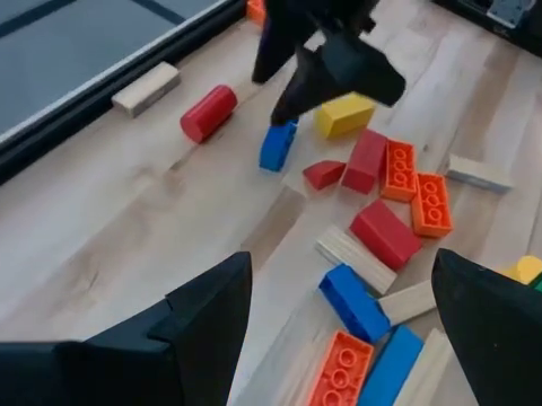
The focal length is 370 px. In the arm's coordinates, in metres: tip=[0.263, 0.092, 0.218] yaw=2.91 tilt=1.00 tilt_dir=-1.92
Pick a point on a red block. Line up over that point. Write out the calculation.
Red block: pixel (385, 235)
Where the gripper would land: (270, 395)
Offset right in the picture ≈ 0.092 m
Offset up in the picture ≈ 0.129 m
Picture right, in the arm's axes = (cos(yaw), sin(yaw)) = (cos(2.91), sin(2.91)) = (-0.973, 0.230)
Picture up, in the arm's axes = (-sin(yaw), cos(yaw)) = (-0.230, -0.973)
Move = offset right × picture right + offset up × picture up = 0.092 × (-0.973, 0.230) + 0.129 × (-0.230, -0.973) = (-0.119, -0.104) m
Target = tip + move = (0.263, 0.092) + (-0.119, -0.104) = (0.144, -0.012) m
Distance to move = √((-0.119)² + (-0.104)²) = 0.158 m
Lined up before the move (within 0.02 m)? 0.158 ≥ 0.02, so no
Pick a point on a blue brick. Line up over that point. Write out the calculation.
Blue brick: pixel (355, 305)
Where the gripper would land: (270, 395)
Offset right in the picture ≈ 0.060 m
Offset up in the picture ≈ 0.061 m
Picture right, in the arm's axes = (cos(yaw), sin(yaw)) = (cos(2.91), sin(2.91)) = (-0.973, 0.230)
Picture up, in the arm's axes = (-sin(yaw), cos(yaw)) = (-0.230, -0.973)
Move = offset right × picture right + offset up × picture up = 0.060 × (-0.973, 0.230) + 0.061 × (-0.230, -0.973) = (-0.072, -0.046) m
Target = tip + move = (0.263, 0.092) + (-0.072, -0.046) = (0.191, 0.046) m
Distance to move = √((-0.072)² + (-0.046)²) = 0.085 m
Lined up before the move (within 0.02 m)? 0.085 ≥ 0.02, so no
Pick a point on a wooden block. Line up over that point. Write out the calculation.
Wooden block: pixel (134, 99)
Where the gripper would land: (270, 395)
Offset right in the picture ≈ -0.161 m
Offset up in the picture ≈ 0.260 m
Picture right, in the arm's axes = (cos(yaw), sin(yaw)) = (cos(2.91), sin(2.91)) = (-0.973, 0.230)
Picture up, in the arm's axes = (-sin(yaw), cos(yaw)) = (-0.230, -0.973)
Move = offset right × picture right + offset up × picture up = -0.161 × (-0.973, 0.230) + 0.260 × (-0.230, -0.973) = (0.097, -0.290) m
Target = tip + move = (0.263, 0.092) + (0.097, -0.290) = (0.360, -0.198) m
Distance to move = √(0.097² + (-0.290)²) = 0.306 m
Lined up before the move (within 0.02 m)? 0.306 ≥ 0.02, so no
